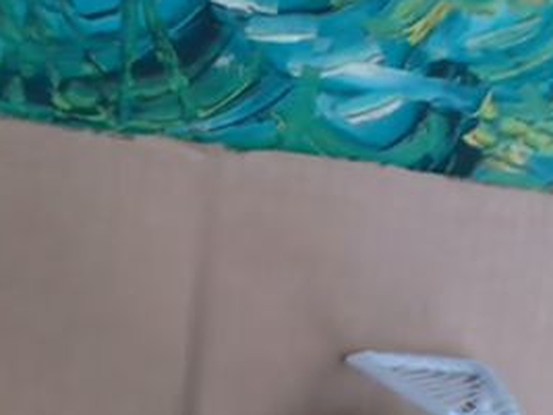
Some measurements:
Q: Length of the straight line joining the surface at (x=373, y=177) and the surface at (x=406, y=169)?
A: That's roughly 1.7 centimetres.
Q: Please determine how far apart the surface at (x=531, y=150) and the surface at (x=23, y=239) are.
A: It comes to 18.6 centimetres.
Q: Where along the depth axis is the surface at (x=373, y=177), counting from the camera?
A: I'd estimate 31.5 centimetres.
